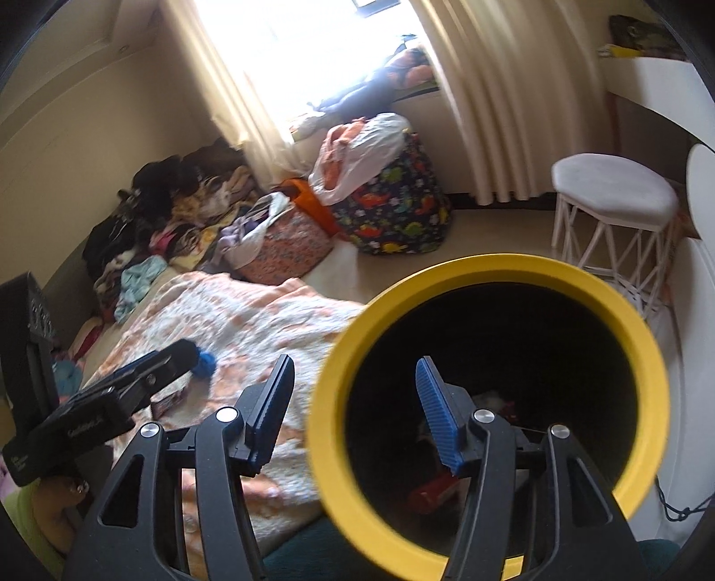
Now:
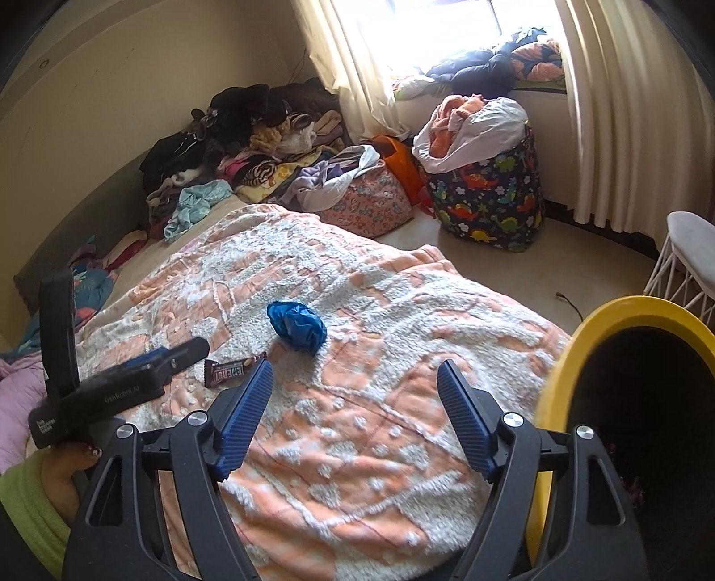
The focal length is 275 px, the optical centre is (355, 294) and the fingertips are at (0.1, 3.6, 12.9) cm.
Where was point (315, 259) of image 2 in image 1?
[213, 312]
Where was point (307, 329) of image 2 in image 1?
[199, 362]
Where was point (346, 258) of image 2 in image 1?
[233, 306]
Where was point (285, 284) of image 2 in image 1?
[194, 336]
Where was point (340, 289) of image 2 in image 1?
[226, 330]
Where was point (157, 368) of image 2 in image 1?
[120, 392]
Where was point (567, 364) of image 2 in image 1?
[342, 343]
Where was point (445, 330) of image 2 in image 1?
[286, 341]
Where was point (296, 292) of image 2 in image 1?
[202, 340]
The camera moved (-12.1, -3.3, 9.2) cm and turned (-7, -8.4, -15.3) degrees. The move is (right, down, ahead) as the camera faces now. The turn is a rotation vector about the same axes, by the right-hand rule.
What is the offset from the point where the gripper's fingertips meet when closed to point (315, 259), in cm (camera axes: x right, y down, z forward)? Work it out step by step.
Same point in image 1: (213, 312)
Lens distortion: too large to triangulate
Depth by eye ≈ 37.3 cm
Right of the camera = (x - centre x) * depth / focal length = (315 - 355) * 37.3 / 275 = -5.4 cm
Down from the camera = (y - centre y) * depth / focal length = (259 - 294) * 37.3 / 275 = -4.7 cm
Offset = (right, down, depth) - fingertips = (-5.4, -4.7, 37.3) - (0.1, 3.6, 12.9) = (-5.5, -8.3, 24.4) cm
Would the fingertips close on that exact spot? no
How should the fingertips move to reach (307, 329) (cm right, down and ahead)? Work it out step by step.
Same point in image 1: (199, 362)
Lens distortion: too large to triangulate
Depth by eye ≈ 24.2 cm
Right of the camera = (x - centre x) * depth / focal length = (307 - 355) * 24.2 / 275 = -4.2 cm
Down from the camera = (y - centre y) * depth / focal length = (329 - 294) * 24.2 / 275 = 3.1 cm
Offset = (right, down, depth) - fingertips = (-4.2, 3.1, 24.2) - (0.1, 3.6, 12.9) = (-4.3, -0.5, 11.3) cm
Would the fingertips close on that exact spot? no
